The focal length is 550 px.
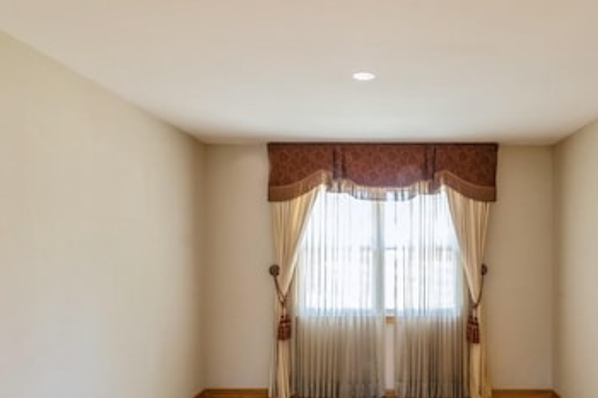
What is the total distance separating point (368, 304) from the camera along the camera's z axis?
5.30 m

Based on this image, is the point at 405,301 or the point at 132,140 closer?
the point at 132,140

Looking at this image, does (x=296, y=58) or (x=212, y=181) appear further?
(x=212, y=181)

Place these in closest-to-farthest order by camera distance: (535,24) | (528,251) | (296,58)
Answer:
(535,24) < (296,58) < (528,251)

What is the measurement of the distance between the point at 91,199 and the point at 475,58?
2.51 meters

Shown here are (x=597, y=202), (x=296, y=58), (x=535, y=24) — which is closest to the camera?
(x=535, y=24)

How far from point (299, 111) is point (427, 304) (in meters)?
2.30

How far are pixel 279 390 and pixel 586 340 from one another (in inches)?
114

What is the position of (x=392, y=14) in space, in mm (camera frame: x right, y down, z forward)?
(418, -798, 2440)

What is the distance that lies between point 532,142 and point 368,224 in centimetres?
179

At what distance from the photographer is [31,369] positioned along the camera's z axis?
3071 millimetres

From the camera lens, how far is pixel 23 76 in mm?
3168

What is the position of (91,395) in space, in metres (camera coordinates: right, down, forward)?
(-1.29, 1.25, 3.61)

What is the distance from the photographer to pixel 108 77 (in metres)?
3.66

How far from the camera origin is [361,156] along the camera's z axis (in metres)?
5.39

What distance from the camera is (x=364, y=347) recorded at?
5.26m

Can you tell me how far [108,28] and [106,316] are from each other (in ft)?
6.27

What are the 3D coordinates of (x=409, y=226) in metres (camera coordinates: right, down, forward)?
(1.10, 0.27, 5.29)

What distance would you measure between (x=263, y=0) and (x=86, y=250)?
6.77 ft

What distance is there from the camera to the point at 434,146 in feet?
17.3

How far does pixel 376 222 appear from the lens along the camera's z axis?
5365mm

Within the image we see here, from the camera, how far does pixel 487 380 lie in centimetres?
496

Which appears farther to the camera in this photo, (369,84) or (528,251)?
(528,251)
